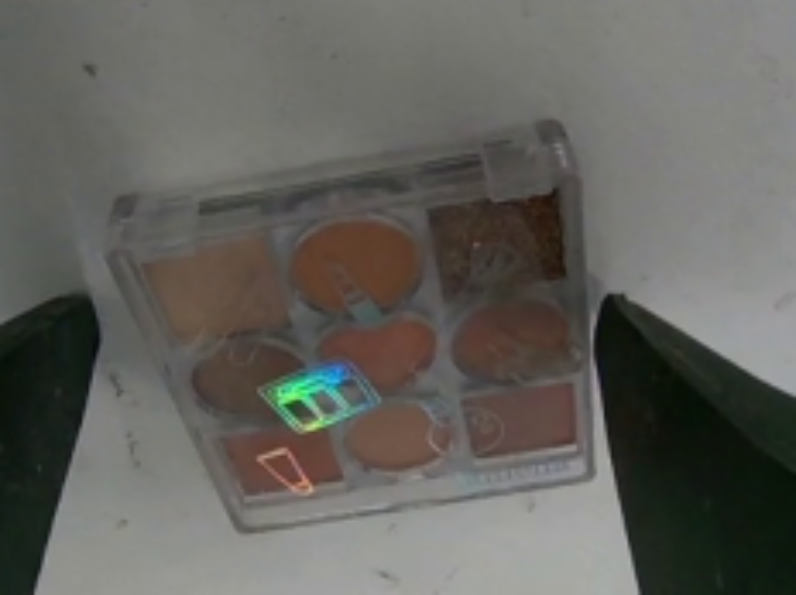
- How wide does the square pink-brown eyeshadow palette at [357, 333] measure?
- about 6.8 centimetres
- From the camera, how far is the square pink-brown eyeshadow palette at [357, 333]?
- about 14.9 centimetres
